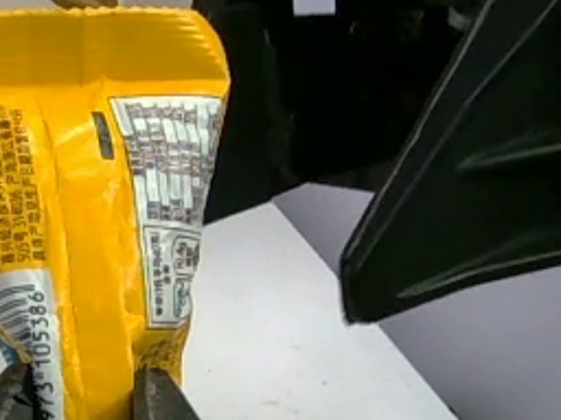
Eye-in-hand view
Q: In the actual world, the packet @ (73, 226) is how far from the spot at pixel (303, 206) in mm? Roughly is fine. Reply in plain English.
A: The distance is about 799mm.
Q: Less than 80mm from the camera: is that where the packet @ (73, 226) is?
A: no
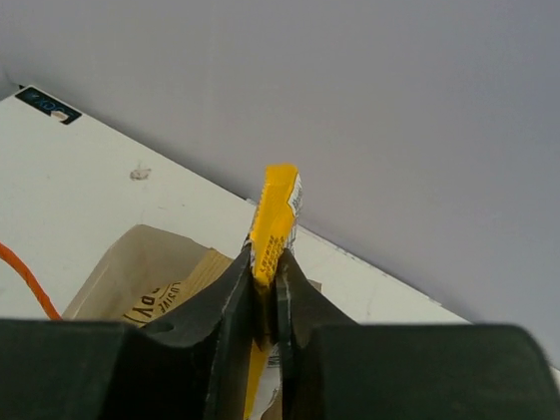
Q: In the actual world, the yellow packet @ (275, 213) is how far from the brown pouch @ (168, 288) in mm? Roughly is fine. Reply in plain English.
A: The distance is about 119mm.
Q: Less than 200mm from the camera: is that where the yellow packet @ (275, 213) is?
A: yes
